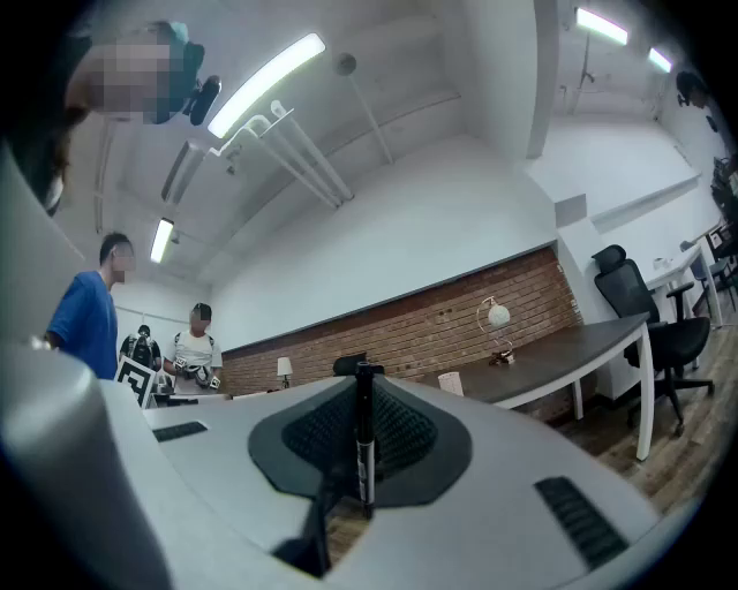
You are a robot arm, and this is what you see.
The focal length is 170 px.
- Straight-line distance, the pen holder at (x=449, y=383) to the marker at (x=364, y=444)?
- Roughly 67.0 centimeters.
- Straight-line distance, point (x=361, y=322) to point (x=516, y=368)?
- Roughly 129.2 centimeters.
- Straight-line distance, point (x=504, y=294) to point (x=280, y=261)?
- Roughly 263.1 centimeters.
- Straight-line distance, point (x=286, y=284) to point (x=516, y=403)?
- Roughly 234.8 centimeters.
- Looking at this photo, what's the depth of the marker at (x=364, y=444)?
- Roughly 9.9 centimeters.
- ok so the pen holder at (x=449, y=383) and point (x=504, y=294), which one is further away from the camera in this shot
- Point (x=504, y=294).
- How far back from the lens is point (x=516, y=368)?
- Roughly 66.5 centimeters.
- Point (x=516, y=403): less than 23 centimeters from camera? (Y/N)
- N.
